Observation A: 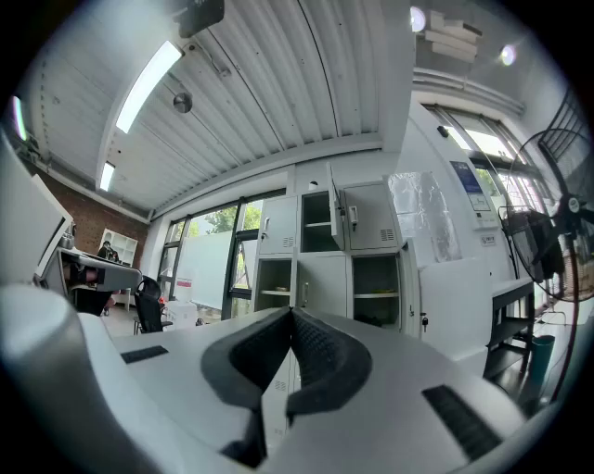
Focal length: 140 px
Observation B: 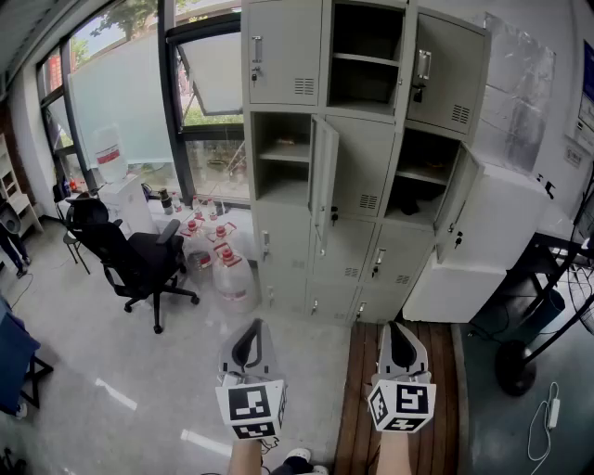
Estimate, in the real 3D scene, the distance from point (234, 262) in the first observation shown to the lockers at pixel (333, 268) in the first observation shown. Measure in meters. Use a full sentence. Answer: A string stretched from point (234, 262) in the first observation shown to the lockers at pixel (333, 268) in the first observation shown would measure 1.6 m.
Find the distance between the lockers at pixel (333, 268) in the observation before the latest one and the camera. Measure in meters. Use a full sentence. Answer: The lockers at pixel (333, 268) in the observation before the latest one is at a depth of 0.7 m.
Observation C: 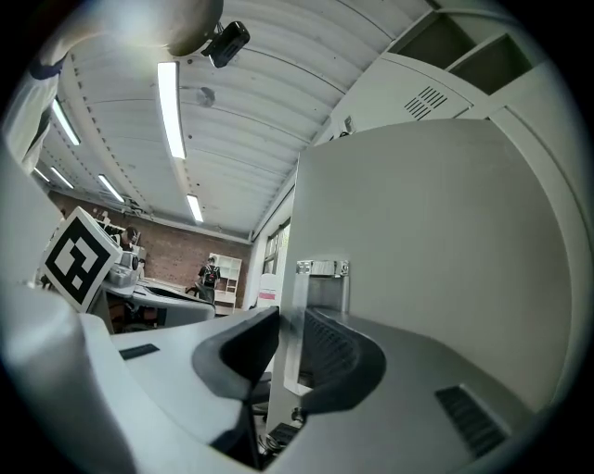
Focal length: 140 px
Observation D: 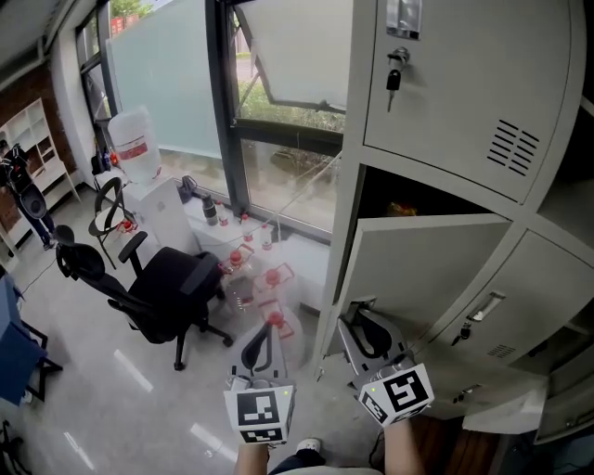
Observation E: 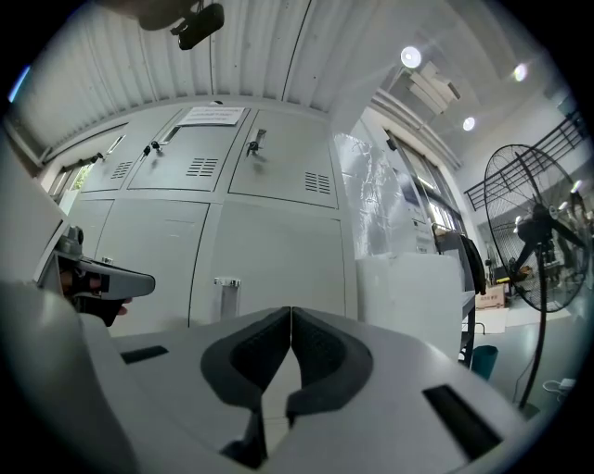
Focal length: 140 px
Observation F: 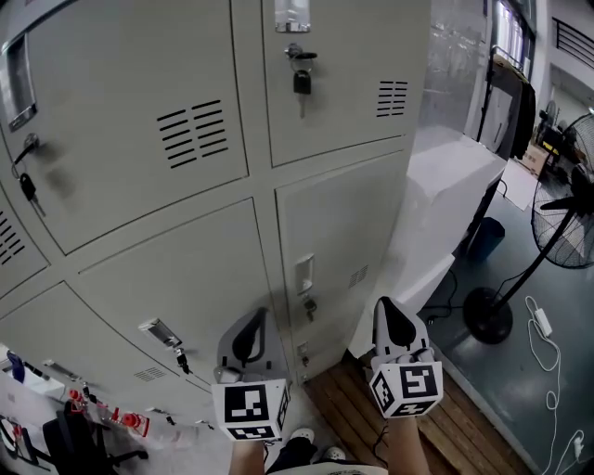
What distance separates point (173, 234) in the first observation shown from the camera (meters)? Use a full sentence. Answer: The depth of point (173, 234) in the first observation shown is 3.0 m.
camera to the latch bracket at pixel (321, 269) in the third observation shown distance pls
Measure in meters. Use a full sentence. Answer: Along the camera's viewing axis, the latch bracket at pixel (321, 269) in the third observation shown is 0.1 m out.
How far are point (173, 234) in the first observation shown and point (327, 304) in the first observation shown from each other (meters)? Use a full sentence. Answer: The actual distance between point (173, 234) in the first observation shown and point (327, 304) in the first observation shown is close to 4.0 m.
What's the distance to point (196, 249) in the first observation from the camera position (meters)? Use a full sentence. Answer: Point (196, 249) in the first observation appears at a camera distance of 2.4 m.
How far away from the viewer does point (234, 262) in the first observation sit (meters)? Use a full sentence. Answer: Point (234, 262) in the first observation sits 1.9 m from the camera.
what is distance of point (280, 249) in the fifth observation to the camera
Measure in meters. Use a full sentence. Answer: Measured from the camera, point (280, 249) in the fifth observation is 0.3 m away.
